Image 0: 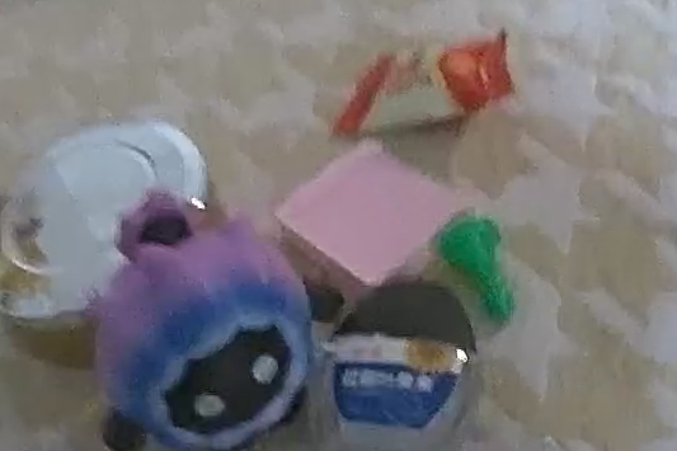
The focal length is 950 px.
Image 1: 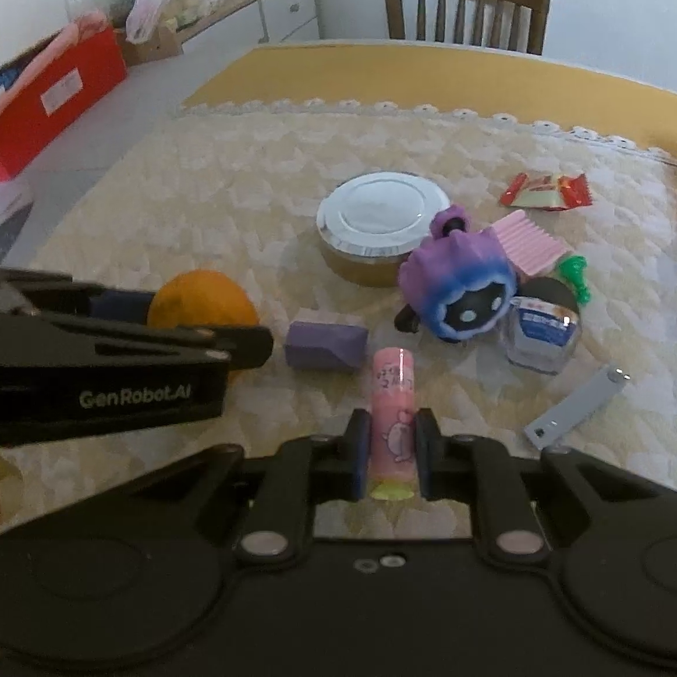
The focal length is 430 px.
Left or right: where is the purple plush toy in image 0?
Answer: left
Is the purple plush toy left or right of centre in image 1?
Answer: right
